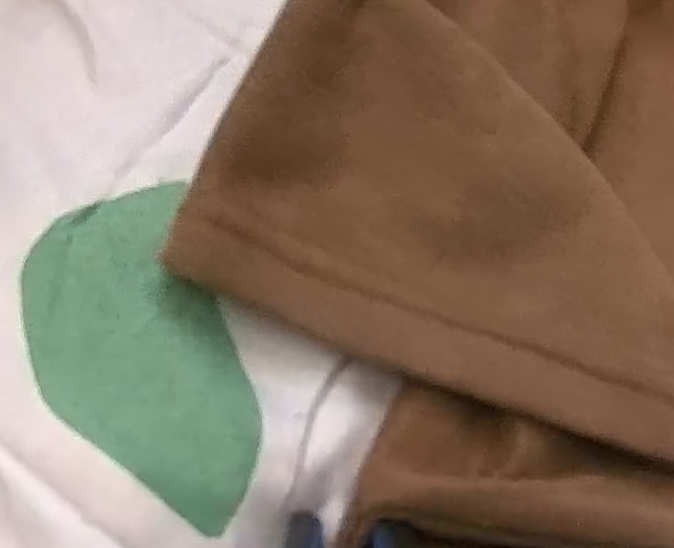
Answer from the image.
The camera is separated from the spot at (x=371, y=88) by 18.0cm.
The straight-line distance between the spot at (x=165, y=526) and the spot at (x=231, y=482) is 1.6cm.
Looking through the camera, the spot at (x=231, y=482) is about 15.4cm away.
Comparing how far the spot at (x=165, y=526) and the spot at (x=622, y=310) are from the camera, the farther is the spot at (x=622, y=310).
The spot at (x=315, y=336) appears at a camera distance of 16.3cm.
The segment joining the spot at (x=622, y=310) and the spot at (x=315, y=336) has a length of 7.3cm.
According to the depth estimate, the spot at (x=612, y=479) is 16.5cm from the camera.
